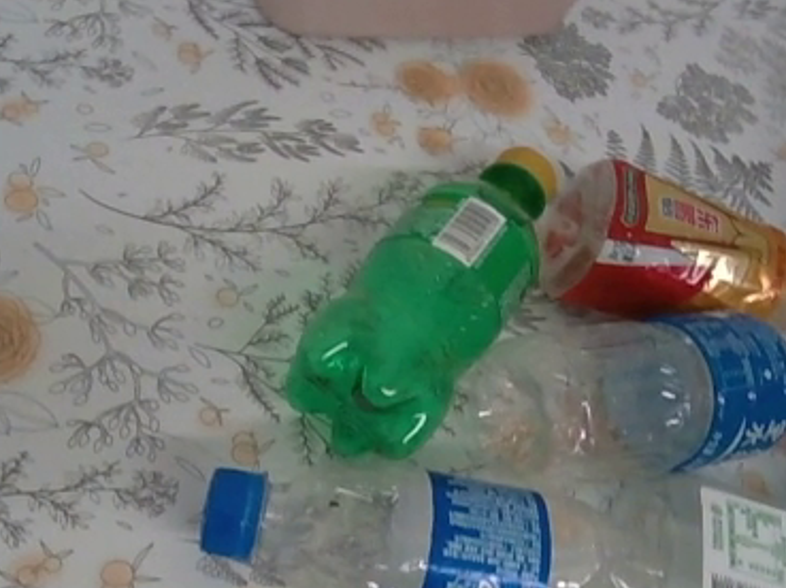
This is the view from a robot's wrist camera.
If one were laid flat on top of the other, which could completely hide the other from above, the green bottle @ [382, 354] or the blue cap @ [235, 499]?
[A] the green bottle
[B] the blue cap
A

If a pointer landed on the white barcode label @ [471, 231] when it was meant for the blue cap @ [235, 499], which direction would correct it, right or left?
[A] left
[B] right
A

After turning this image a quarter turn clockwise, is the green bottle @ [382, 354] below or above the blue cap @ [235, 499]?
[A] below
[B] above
A

